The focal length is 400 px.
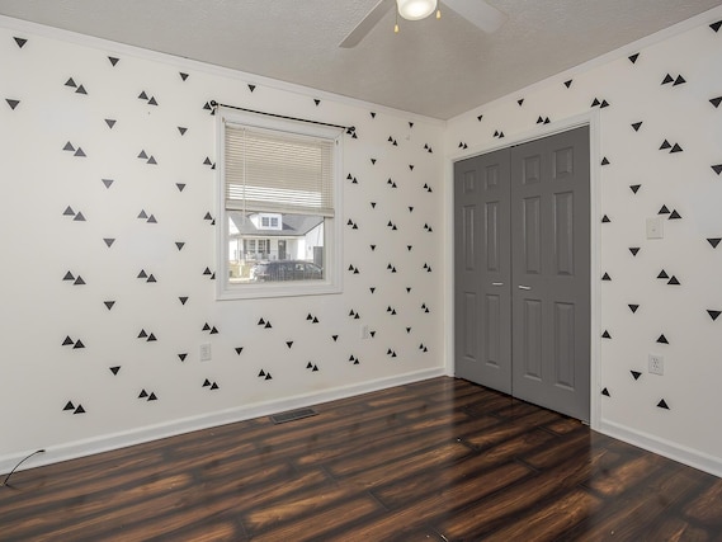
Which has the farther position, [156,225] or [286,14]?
[156,225]

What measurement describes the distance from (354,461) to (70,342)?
1880mm

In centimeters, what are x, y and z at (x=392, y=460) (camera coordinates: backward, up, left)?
(-238, -113, -19)

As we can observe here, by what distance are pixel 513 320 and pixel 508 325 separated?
71mm

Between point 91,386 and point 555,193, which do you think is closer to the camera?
point 91,386

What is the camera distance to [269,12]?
2.17 metres

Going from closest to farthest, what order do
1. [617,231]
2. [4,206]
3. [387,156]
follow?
[4,206], [617,231], [387,156]

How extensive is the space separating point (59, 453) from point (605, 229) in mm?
3781

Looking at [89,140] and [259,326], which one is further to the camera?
[259,326]

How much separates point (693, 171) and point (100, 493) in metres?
3.73

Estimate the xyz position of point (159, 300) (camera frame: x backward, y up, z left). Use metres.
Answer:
(-2.63, -0.20, 1.37)

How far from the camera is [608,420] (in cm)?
278

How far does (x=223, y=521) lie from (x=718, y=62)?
11.6 ft

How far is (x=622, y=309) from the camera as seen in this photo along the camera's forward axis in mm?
2721

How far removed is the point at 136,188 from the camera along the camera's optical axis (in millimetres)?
2540

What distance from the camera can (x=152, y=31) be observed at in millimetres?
2320

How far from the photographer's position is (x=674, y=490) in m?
2.12

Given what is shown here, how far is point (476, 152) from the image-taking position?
12.0ft

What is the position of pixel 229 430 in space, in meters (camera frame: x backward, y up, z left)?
(-2.74, -1.12, 0.93)

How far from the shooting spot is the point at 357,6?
2.13 m

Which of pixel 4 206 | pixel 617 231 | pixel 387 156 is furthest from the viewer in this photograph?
pixel 387 156

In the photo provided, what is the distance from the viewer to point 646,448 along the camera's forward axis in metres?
2.56

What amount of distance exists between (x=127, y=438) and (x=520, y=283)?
313 centimetres
